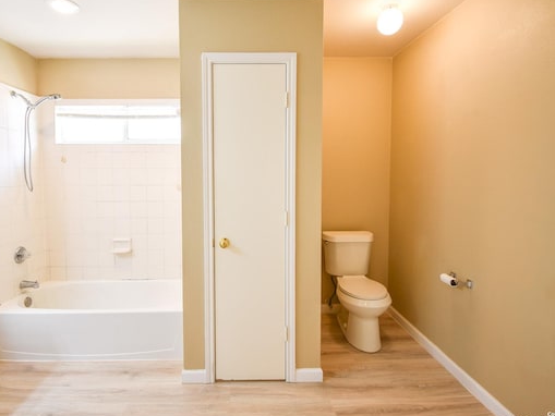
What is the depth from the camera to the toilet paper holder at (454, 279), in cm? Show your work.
Edges: (439, 274), (472, 288)
True span parallel to the image plane ≈ 22.7 cm
Span in the image = √((472 − 439)² + (288 − 274)²) = 36 px
Focal length ≈ 280 px
Distance = focal length × true span ÷ span in the image = 280 × 22.7 ÷ 36 = 176.6 cm
